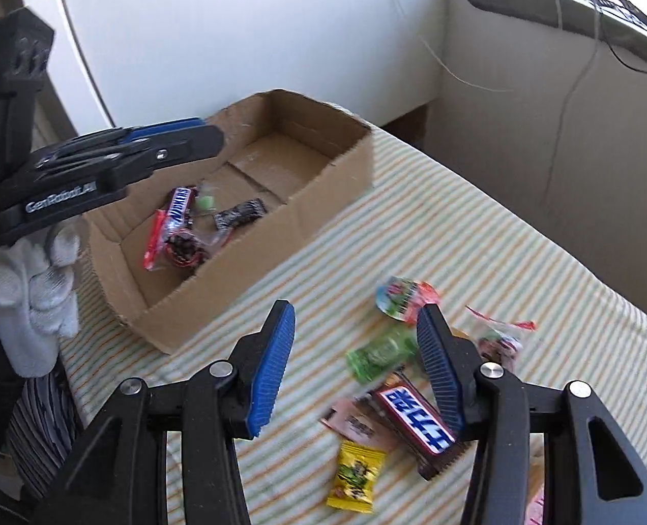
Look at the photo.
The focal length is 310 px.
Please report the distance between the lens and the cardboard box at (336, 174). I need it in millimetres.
Approximately 232 millimetres.

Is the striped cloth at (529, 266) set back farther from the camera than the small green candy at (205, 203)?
No.

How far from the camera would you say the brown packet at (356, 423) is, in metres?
Approximately 0.181 metres.

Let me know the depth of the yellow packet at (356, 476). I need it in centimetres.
Approximately 15.7 centimetres.

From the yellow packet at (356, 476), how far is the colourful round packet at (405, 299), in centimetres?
Approximately 12.4 centimetres.

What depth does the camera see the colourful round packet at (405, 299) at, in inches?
Approximately 8.2 inches.

